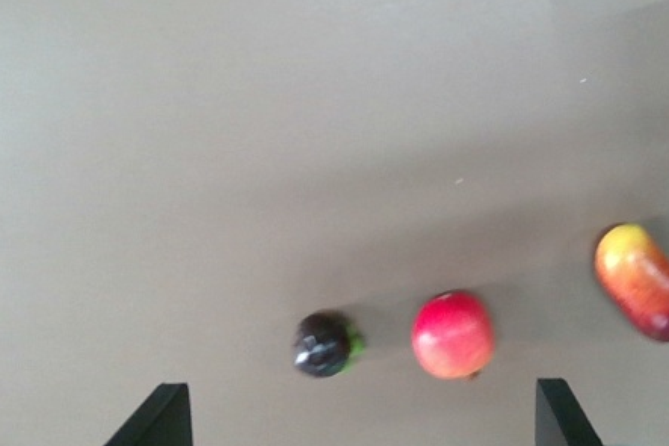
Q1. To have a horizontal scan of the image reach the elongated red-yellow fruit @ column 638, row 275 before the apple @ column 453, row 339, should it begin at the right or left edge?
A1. right

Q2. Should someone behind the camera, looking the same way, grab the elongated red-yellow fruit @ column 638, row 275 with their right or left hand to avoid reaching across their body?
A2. right

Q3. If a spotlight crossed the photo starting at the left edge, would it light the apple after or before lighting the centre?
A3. after

